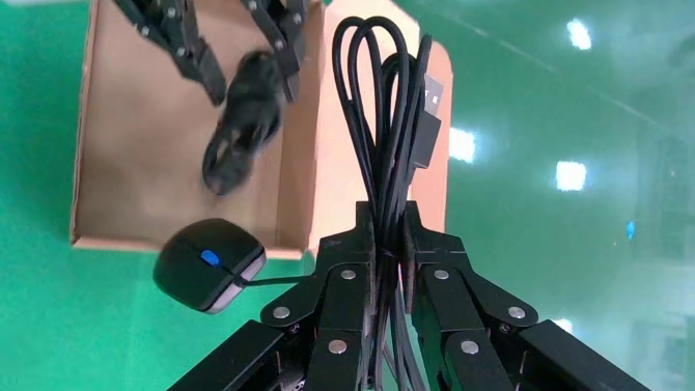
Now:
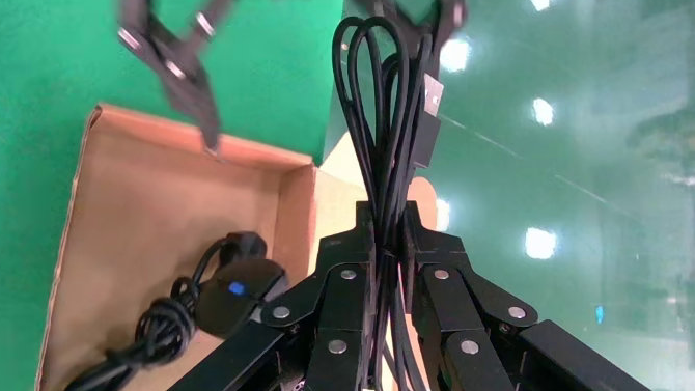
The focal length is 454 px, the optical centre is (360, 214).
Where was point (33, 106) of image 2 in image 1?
out of view
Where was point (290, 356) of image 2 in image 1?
on the gripper
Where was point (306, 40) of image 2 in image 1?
out of view
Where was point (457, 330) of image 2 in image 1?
on the gripper
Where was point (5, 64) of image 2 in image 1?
out of view
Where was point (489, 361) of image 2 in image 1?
on the gripper
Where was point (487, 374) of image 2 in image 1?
on the gripper
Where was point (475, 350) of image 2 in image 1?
on the gripper
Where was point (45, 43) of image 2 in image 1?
out of view
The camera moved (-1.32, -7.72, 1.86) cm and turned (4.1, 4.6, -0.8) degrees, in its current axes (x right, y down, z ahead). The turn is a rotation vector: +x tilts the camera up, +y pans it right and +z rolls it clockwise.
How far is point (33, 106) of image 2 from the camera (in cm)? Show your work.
Same point in image 1: out of view, so can't triangulate
Depth by eye ~ 30.5 cm
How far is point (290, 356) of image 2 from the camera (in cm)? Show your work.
Same point in image 1: it moves with the camera, so can't triangulate
Depth by eye ~ 9.8 cm
